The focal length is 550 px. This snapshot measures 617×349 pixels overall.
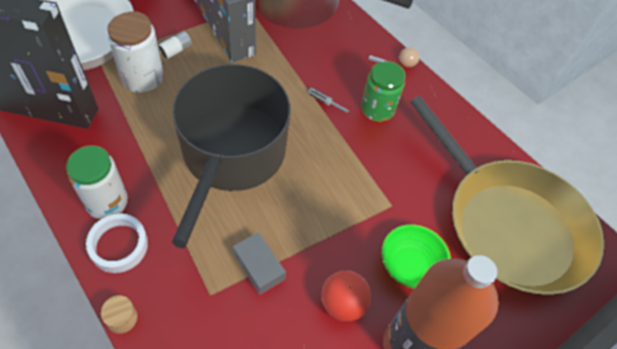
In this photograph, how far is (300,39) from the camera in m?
1.172

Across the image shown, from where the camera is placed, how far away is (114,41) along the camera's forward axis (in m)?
0.948

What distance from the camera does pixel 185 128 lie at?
100.5cm

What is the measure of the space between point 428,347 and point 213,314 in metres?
0.330

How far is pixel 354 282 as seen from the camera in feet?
2.718

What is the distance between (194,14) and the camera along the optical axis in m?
1.190

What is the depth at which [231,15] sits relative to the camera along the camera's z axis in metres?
1.013

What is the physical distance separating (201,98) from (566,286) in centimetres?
68.4

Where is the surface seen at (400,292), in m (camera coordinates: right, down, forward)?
(0.145, 0.188, 0.898)

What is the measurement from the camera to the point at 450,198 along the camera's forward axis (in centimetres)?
99.5

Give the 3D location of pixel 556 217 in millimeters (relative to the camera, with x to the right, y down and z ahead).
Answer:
(427, 74, 988)

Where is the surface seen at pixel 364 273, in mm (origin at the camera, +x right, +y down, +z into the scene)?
(90, 161, 909)

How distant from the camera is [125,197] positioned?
0.920 meters

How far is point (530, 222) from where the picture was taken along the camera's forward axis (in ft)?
3.210
